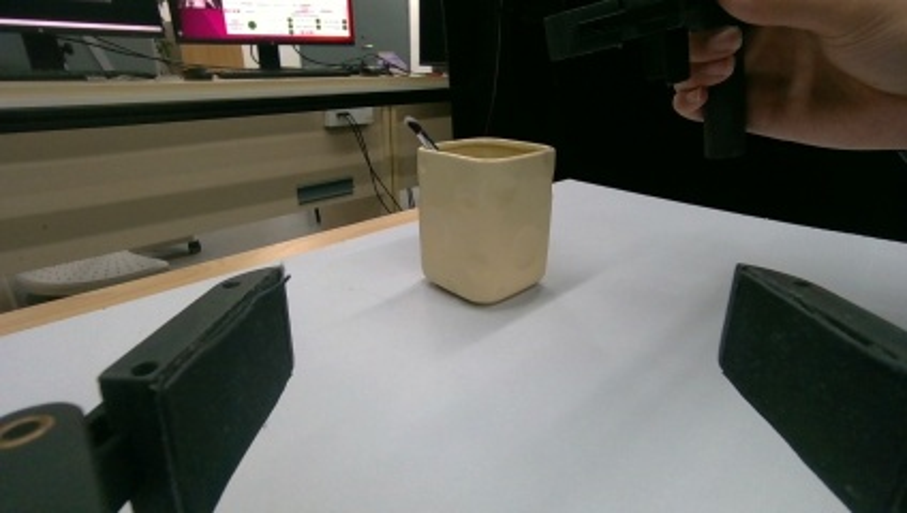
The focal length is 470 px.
How broad is the cup in inches?
Approximately 3.8 inches
